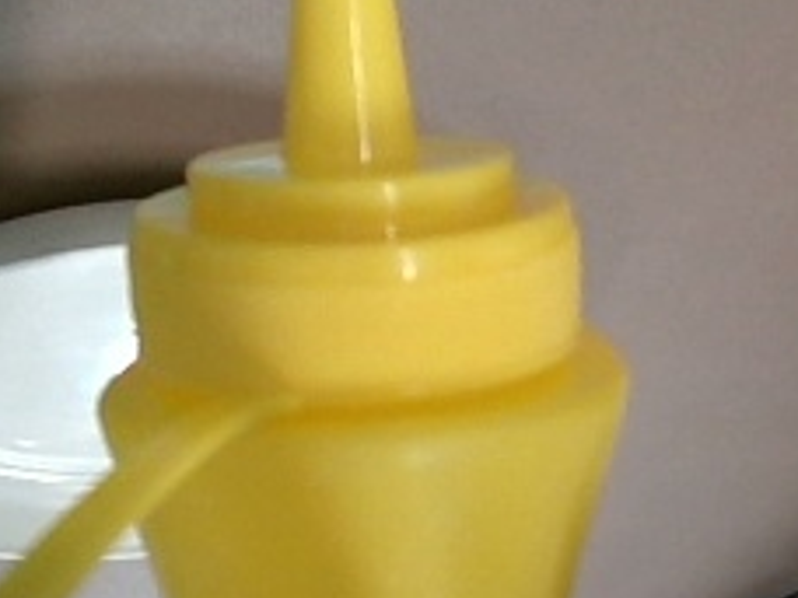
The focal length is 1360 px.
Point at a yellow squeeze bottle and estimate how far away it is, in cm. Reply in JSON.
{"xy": [355, 281], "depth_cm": 9.3}
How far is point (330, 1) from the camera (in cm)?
9.9
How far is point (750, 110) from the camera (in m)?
0.356
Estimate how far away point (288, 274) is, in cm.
9.3
